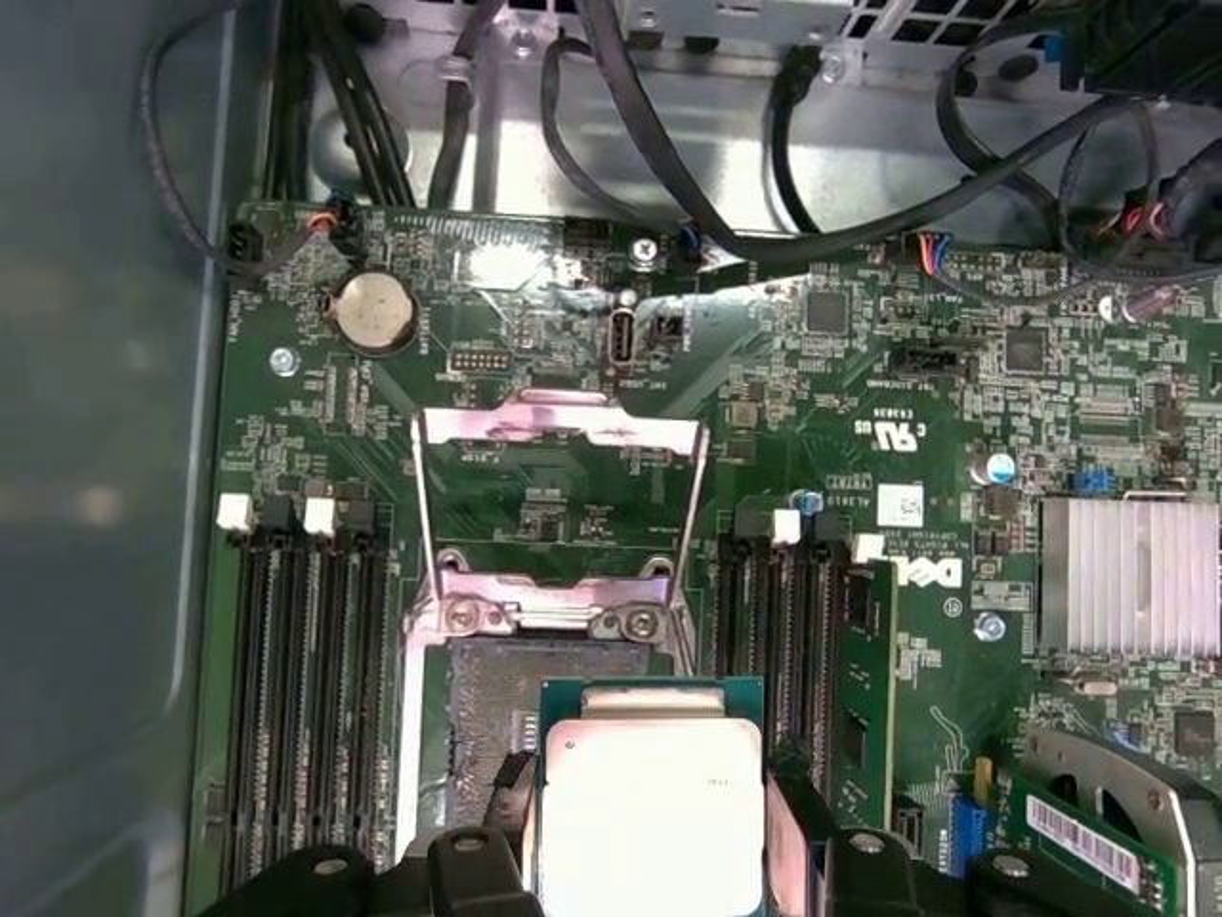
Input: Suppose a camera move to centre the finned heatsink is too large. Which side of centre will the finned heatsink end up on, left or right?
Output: left
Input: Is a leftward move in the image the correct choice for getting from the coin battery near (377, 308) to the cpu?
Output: no
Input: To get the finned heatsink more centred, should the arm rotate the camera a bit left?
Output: no
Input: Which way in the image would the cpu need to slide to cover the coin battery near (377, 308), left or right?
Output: left
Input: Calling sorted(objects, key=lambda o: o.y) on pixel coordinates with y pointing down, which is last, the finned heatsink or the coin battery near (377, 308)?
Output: the finned heatsink
